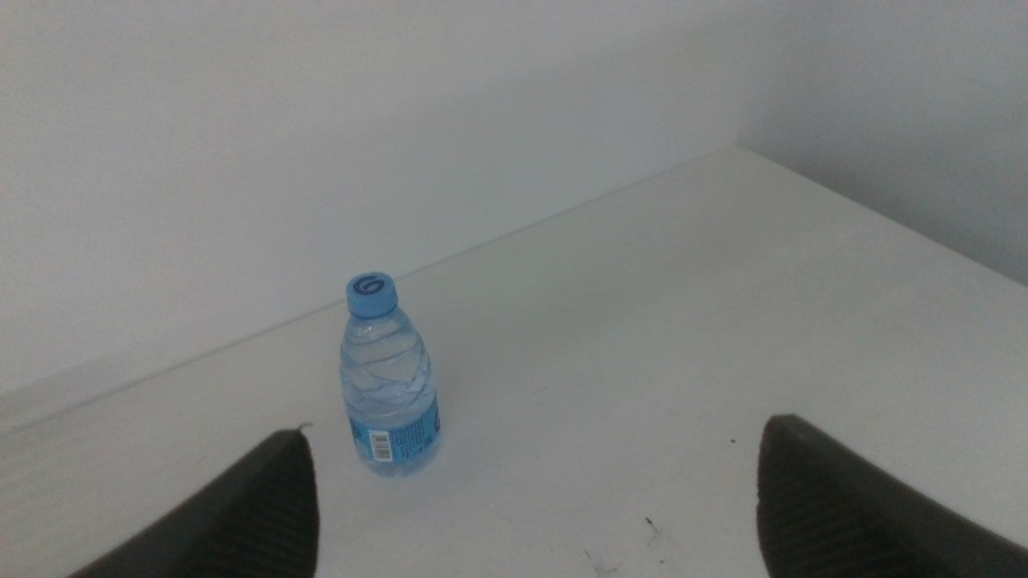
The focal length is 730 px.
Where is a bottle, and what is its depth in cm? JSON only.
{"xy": [387, 363], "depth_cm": 47.9}
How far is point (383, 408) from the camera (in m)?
0.494
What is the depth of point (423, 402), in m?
0.512
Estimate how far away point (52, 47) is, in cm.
47.9
